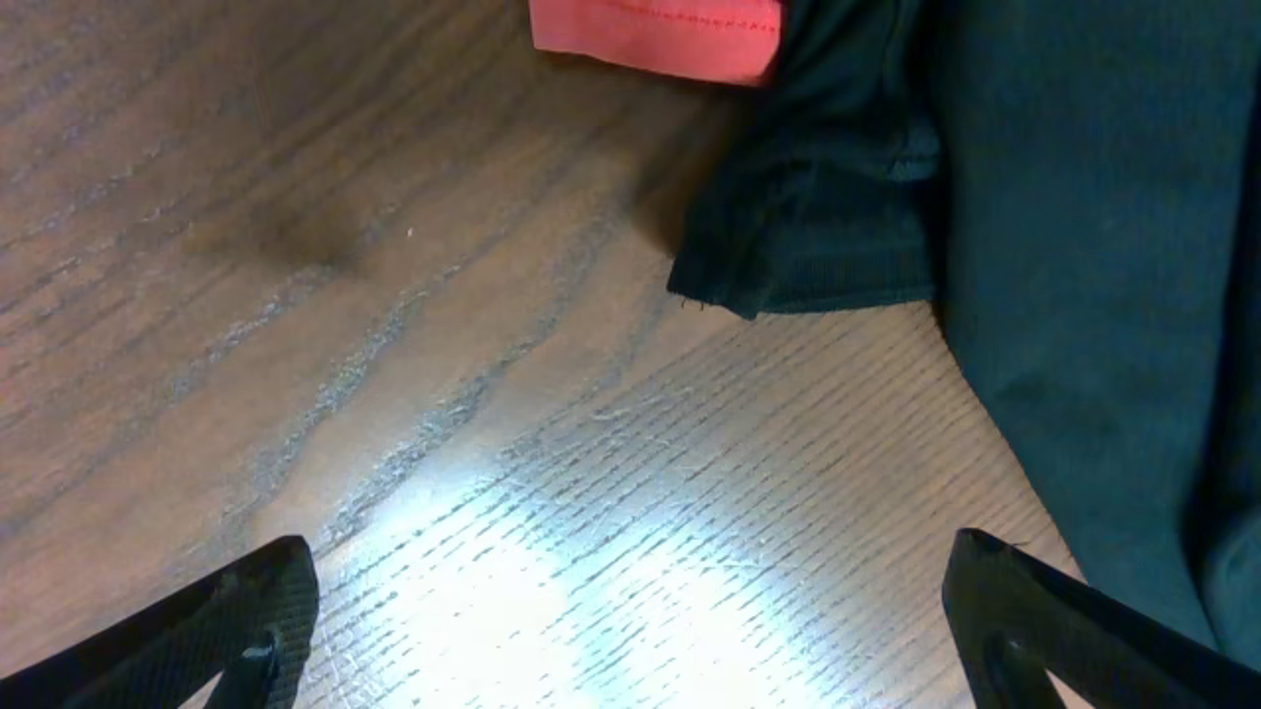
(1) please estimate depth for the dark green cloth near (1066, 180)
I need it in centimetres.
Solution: approx. 15.1 centimeters
